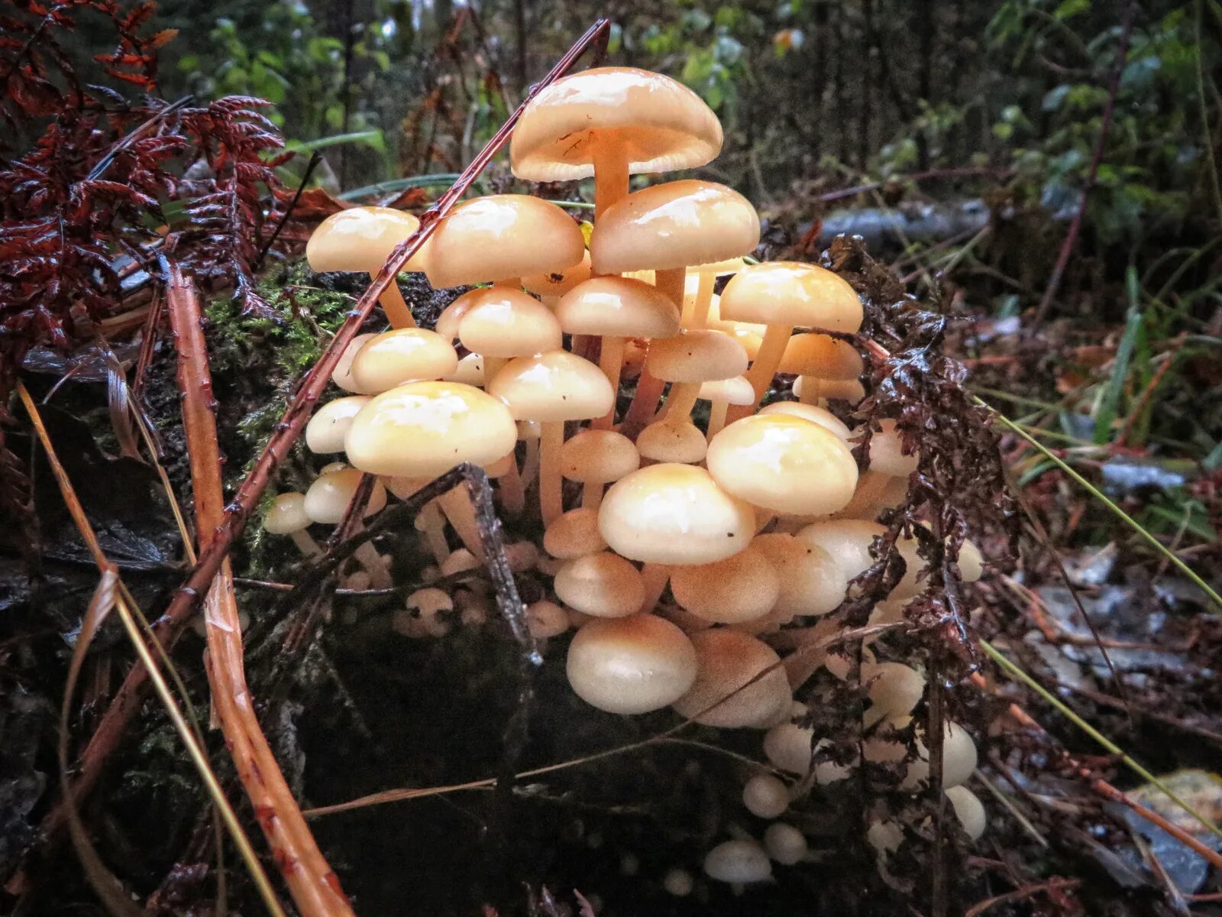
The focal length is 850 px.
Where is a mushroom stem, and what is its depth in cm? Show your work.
Location: (550, 471)
Endpoints: (549, 525), (551, 421)
Size in pixels = sqrt((551 - 549)^2 + (525 - 421)^2) = 104 px
Real size ≈ 2.7 cm
Depth = focal length * real size / size in pixels = 850 * 2.7 / 104 = 22.1 cm
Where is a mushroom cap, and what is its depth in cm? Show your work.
Location: (615, 119)
Endpoints: (515, 134), (715, 116)
Size in pixels = sqrt((715 - 515)^2 + (134 - 116)^2) = 201 px
Real size ≈ 4.5 cm
Depth = focal length * real size / size in pixels = 850 * 4.5 / 201 = 19.0 cm
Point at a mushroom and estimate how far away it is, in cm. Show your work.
Location: (671, 248)
Endpoints: (625, 429), (698, 183)
Size in pixels = sqrt((698 - 625)^2 + (429 - 183)^2) = 257 px
Real size ≈ 5.7 cm
Depth = focal length * real size / size in pixels = 850 * 5.7 / 257 = 18.9 cm
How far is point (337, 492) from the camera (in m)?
0.210
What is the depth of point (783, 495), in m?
0.183
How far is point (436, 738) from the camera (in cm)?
23.3
